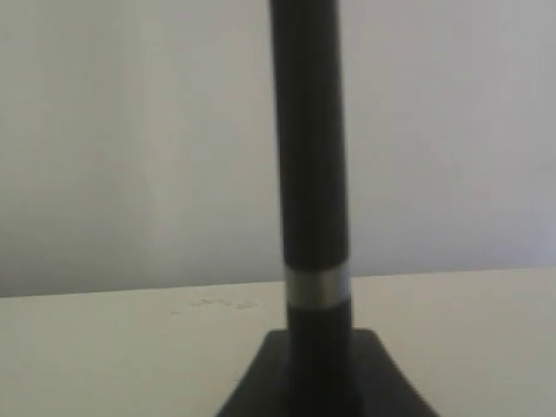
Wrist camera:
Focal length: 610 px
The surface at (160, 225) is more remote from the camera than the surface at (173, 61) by 4.4in.
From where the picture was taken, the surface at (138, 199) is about 27.3in away.
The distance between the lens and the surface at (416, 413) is 3.5in.
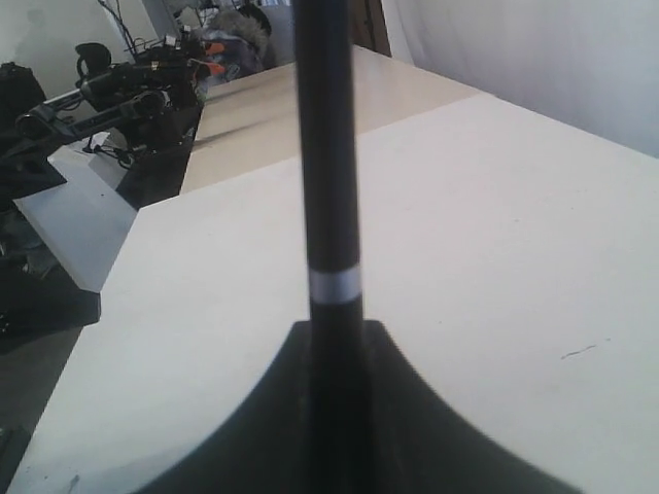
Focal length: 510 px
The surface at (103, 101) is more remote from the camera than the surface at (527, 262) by 30.4in.
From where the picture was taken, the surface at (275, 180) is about 36.8in away.
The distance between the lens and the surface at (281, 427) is 3.1in.
